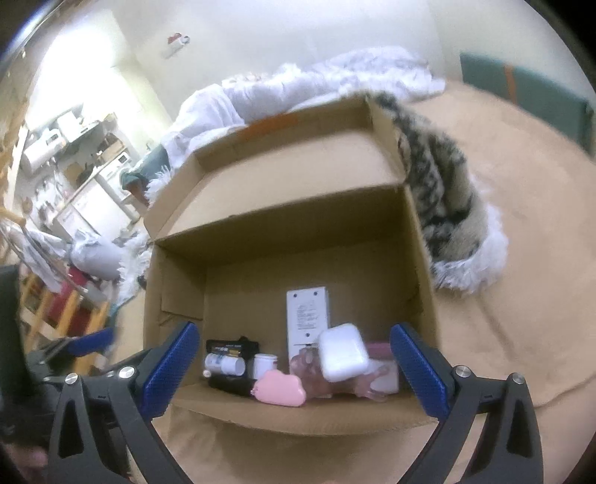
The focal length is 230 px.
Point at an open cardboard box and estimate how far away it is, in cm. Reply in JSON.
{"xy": [175, 283], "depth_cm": 26.6}
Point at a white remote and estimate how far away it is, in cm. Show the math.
Position in the image: (307, 317)
Opposite edges: (306, 289), (308, 346)
Apparent size = √((308 − 306)² + (346 − 289)²) = 57 px
True size ≈ 6.2 cm
Depth = focal length × true size / apparent size = 230 × 6.2 / 57 = 25.0 cm
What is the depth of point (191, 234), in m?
0.229
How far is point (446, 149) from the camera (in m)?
0.227
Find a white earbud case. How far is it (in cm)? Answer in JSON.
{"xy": [342, 357], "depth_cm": 18.2}
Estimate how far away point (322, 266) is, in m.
0.270
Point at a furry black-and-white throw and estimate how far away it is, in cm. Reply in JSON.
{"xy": [443, 201], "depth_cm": 25.7}
